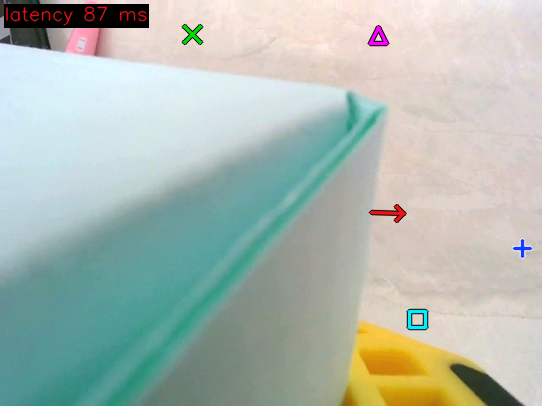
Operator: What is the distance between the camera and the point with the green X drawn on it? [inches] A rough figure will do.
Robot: approx. 15 in
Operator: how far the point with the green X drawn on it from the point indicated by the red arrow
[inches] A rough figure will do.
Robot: approx. 12 in
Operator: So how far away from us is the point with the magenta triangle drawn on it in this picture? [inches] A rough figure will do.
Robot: approx. 13 in
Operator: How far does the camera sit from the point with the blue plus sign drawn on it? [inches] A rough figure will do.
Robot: approx. 9 in
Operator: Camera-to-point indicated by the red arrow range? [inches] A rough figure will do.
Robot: approx. 10 in
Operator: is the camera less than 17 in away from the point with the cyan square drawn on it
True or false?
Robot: true
